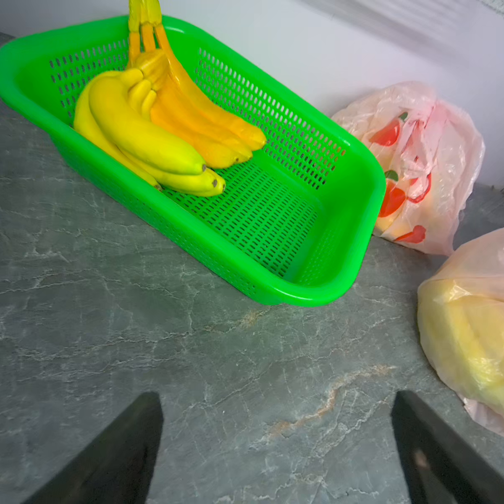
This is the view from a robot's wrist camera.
Relative to the banana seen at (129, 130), does the gripper go toward or away from it when sliding slightly right in the camera's view? Answer: away from
Which way, right or left, would I slide the gripper in a photo edit to move it toward the banana? Answer: left
